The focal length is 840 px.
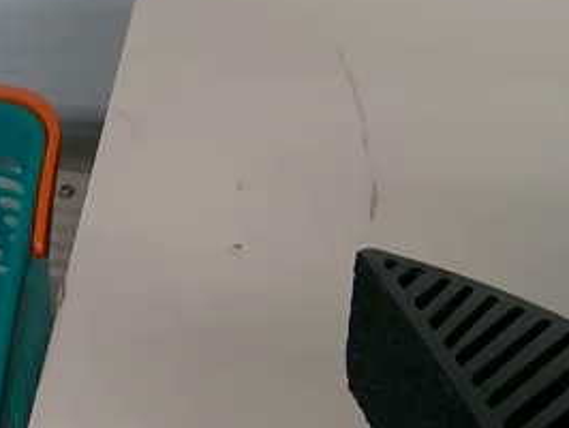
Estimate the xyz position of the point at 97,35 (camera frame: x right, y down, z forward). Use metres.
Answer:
(-0.137, -0.131, 0.605)

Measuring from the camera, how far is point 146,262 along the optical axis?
1.251 feet

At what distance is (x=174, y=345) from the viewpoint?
0.359 m

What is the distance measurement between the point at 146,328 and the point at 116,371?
0.94 inches

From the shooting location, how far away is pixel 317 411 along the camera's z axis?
1.139 feet

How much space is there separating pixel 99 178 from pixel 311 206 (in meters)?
0.104

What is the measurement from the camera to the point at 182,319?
366 millimetres

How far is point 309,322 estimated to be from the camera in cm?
37.1

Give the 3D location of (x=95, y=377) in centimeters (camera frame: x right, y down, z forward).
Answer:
(-8.1, 7.0, 34.6)

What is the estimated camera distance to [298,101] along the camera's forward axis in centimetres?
44.0

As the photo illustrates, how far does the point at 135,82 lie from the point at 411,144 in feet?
0.475

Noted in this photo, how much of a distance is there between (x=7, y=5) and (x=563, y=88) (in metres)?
0.370

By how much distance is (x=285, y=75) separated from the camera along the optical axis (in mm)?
448

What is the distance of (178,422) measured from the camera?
339 mm

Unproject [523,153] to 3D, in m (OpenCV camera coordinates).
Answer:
(0.112, -0.028, 0.429)

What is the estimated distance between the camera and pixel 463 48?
18.33 inches

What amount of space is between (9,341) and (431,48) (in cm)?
26.9

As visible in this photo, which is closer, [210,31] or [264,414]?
[264,414]

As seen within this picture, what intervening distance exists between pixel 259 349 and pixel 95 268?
0.279 ft
